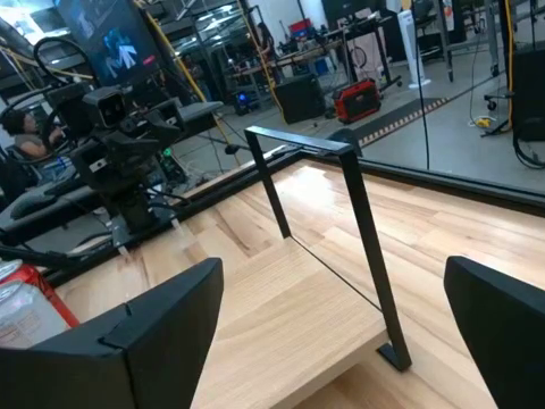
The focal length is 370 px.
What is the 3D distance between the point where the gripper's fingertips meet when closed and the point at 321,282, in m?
0.240

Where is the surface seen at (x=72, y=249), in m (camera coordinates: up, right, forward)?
(-0.102, -0.453, 0.873)

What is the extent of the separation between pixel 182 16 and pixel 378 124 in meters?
2.657

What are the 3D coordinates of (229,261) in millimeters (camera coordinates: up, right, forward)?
(-83, -60, 539)

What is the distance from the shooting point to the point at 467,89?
3.713 m

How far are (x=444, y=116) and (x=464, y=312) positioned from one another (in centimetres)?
367.7

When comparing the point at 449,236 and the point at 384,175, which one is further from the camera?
the point at 384,175

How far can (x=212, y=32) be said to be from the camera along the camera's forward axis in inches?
178.32

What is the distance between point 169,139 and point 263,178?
0.769 feet

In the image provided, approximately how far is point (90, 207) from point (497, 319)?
1161mm

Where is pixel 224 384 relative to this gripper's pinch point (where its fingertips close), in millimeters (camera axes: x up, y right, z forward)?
(-117, -56, 172)

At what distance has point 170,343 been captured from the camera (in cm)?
7.6

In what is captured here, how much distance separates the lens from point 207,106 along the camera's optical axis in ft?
4.059

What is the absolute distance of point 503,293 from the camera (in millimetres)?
75

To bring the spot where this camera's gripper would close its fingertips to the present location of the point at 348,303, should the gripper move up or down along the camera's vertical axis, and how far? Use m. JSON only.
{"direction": "down", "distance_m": 0.063}

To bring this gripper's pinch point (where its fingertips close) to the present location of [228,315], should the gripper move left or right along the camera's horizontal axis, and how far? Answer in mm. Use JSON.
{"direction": "left", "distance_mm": 61}

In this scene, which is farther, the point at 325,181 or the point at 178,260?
the point at 325,181

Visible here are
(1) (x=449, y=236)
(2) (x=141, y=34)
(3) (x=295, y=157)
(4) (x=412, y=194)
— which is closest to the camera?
(1) (x=449, y=236)

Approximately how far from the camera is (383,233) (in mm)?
453

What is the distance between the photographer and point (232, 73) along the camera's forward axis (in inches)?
185.12

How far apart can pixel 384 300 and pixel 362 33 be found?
5106mm

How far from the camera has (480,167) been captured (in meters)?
2.195

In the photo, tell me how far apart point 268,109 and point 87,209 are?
4267 millimetres

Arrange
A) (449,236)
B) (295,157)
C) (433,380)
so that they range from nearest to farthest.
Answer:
(433,380), (449,236), (295,157)

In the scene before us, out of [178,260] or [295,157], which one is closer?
[178,260]

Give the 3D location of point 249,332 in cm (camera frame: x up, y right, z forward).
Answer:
(-11.1, -1.9, 32.0)

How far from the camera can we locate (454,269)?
0.098 m
